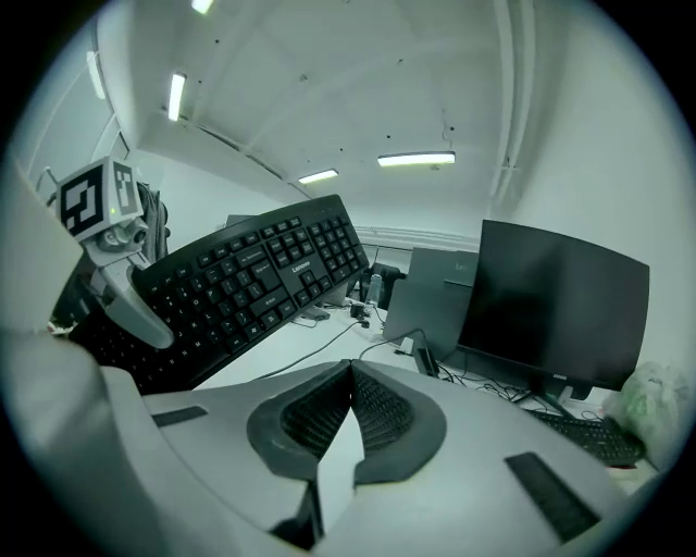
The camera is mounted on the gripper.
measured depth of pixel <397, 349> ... 52.8 cm.
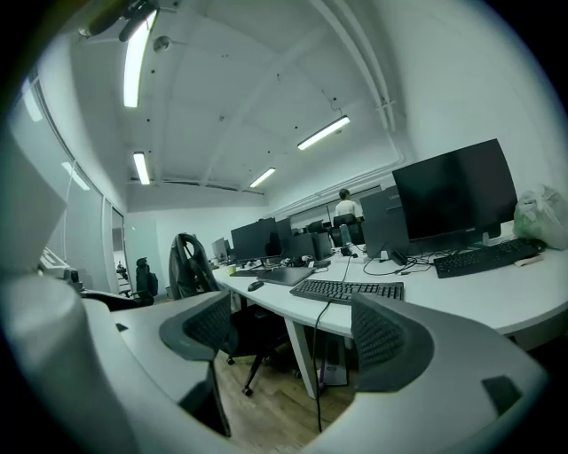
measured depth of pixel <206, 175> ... 353.0 cm.
